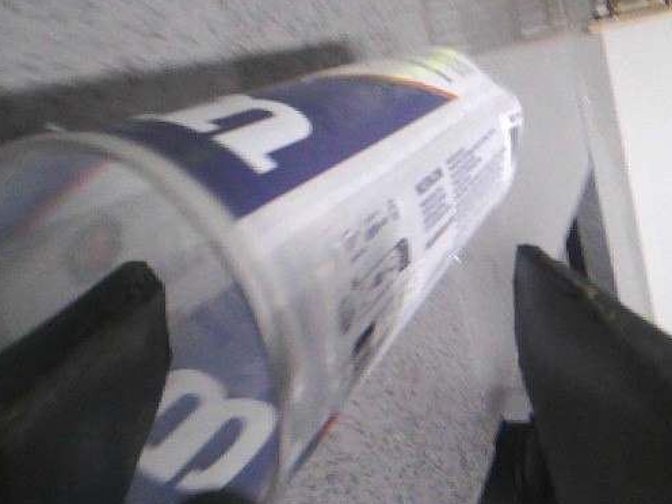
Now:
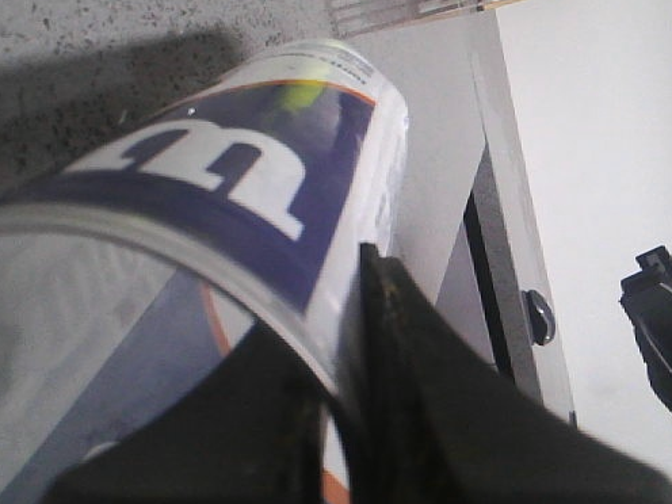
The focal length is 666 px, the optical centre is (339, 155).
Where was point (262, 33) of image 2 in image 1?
[380, 47]
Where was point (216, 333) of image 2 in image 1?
hidden
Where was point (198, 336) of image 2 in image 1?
hidden
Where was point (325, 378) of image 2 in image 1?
moved
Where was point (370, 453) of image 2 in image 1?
on the gripper
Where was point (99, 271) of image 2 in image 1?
hidden
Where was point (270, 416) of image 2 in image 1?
on the gripper
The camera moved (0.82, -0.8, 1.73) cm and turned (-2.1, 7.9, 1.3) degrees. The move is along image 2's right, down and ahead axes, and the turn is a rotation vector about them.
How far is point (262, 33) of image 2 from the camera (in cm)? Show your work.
Match in image 1: (380, 47)
Lens distortion: small
With the camera's turn undone = (380, 47) rotated by (2.1, -7.9, -1.3) degrees = (285, 22)
Parallax in x = 285 - 262 = 23 px
Pixels from centre = 285 - 339 = -54 px
Depth = (focal length * move right - pixels from centre * move ahead) / parallax = (666 * 0.82 - (-54) * 1.73) / 23 = (546.12 - (-93.42)) / 23 = 639.54 / 23 = 27.8 cm
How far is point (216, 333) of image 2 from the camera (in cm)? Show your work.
Match in image 1: hidden, so can't triangulate
Estimated depth: about 17.1 cm
